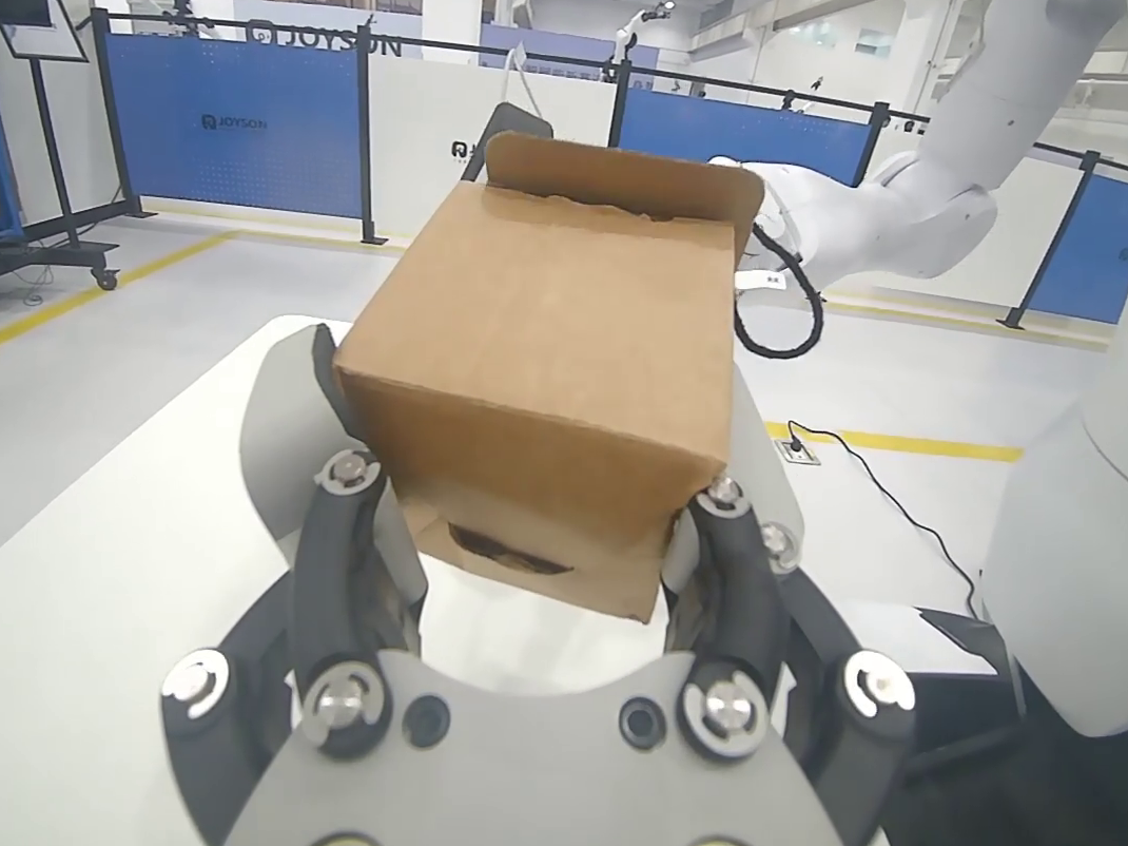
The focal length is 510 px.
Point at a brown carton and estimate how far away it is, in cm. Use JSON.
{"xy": [535, 375], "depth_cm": 9.4}
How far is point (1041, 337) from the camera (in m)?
3.055
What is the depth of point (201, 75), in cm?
278.3
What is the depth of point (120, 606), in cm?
31.7
